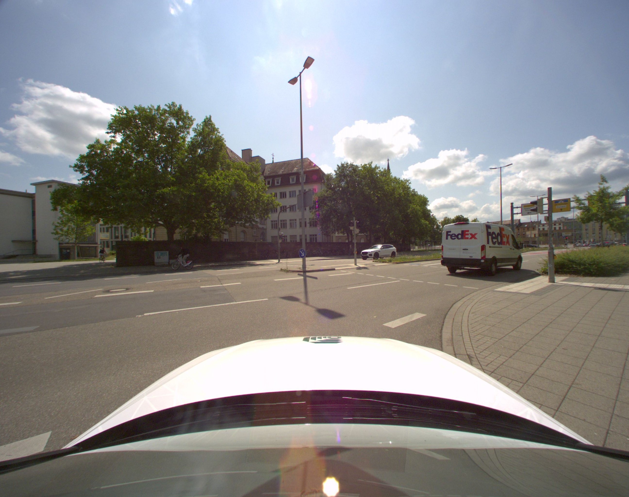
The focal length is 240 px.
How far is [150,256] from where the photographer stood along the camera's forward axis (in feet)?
74.2

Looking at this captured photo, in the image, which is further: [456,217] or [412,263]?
[456,217]

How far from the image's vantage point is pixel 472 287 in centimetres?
820

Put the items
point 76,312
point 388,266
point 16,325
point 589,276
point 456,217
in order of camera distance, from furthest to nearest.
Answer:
1. point 456,217
2. point 388,266
3. point 589,276
4. point 76,312
5. point 16,325

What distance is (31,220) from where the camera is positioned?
4052 cm

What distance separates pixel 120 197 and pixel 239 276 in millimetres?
14766

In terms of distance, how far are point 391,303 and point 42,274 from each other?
2402cm

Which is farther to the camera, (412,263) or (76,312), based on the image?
(412,263)

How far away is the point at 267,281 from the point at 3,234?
2189 inches

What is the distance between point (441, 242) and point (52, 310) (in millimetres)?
14115

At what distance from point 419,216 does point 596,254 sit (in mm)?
40774

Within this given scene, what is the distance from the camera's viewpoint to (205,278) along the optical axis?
35.7 ft

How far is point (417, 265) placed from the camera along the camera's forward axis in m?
16.8

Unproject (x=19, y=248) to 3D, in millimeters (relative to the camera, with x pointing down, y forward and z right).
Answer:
(176, 39137, -49848)

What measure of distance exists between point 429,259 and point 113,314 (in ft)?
69.6

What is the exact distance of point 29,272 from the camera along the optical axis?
1749 cm

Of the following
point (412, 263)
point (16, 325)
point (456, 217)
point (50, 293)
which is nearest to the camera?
point (16, 325)

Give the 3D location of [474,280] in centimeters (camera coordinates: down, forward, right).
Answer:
(137, 975, 643)

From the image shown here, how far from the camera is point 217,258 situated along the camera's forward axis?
26744mm

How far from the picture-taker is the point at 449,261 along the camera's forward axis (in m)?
11.4

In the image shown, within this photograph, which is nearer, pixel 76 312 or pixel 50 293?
pixel 76 312

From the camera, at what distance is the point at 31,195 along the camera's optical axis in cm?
4019

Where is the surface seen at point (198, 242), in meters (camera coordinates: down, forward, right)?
(-0.51, 25.15, -12.85)
